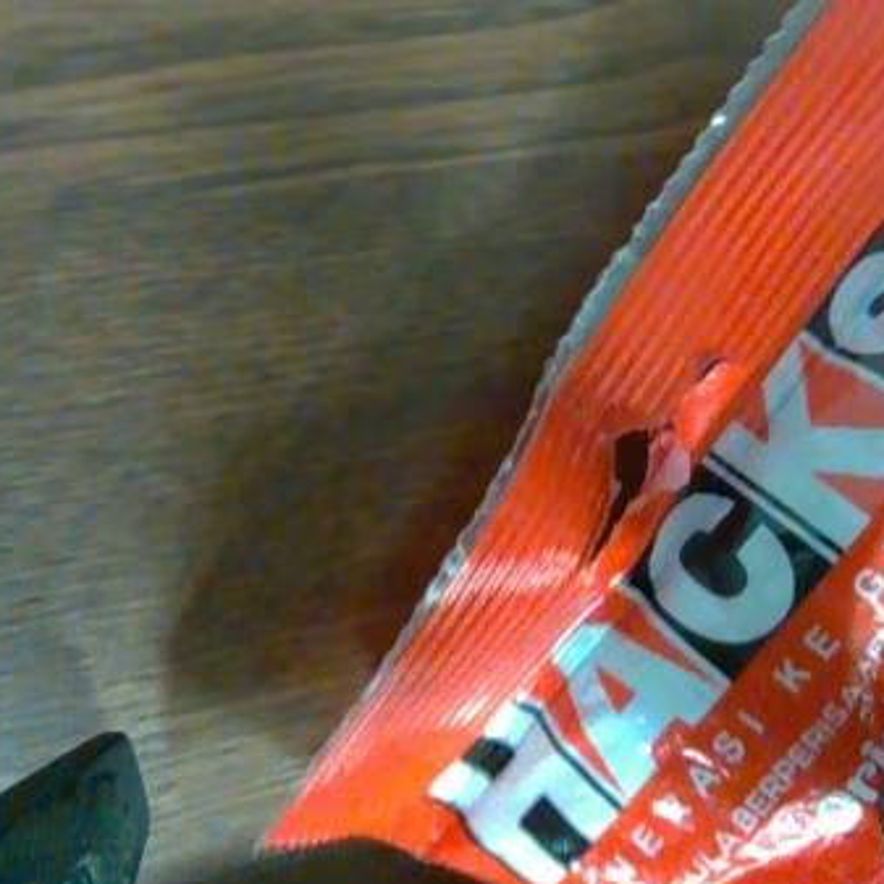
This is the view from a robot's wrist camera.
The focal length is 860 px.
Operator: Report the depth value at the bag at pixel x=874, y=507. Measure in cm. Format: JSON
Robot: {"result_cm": 8.9}
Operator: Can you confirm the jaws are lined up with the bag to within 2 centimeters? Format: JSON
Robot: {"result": false}
